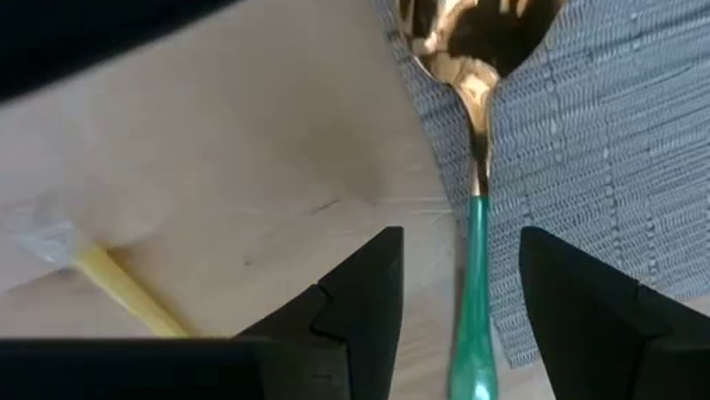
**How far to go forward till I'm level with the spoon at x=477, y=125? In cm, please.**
Around 1.4cm.

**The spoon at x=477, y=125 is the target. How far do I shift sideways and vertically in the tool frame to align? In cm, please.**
Right: 0.3cm / up: 2.7cm.

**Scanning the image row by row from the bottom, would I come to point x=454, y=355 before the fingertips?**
Yes.

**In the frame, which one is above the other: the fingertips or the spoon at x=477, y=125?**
The spoon at x=477, y=125.

